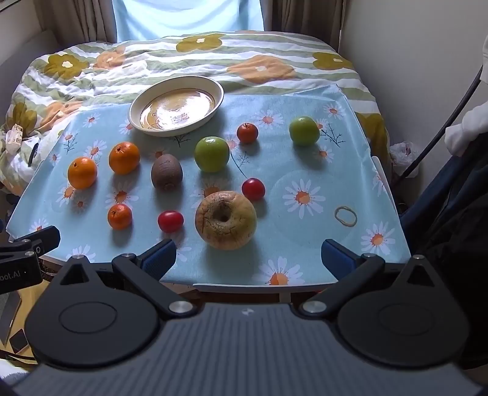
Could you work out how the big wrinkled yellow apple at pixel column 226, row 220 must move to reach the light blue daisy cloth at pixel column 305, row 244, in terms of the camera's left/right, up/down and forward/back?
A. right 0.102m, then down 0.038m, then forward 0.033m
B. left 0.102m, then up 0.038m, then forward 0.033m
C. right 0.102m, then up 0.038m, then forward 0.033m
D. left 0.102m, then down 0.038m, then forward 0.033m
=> A
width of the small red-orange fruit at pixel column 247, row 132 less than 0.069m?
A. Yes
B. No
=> A
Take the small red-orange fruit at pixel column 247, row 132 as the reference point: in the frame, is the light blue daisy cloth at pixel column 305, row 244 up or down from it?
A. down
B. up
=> A
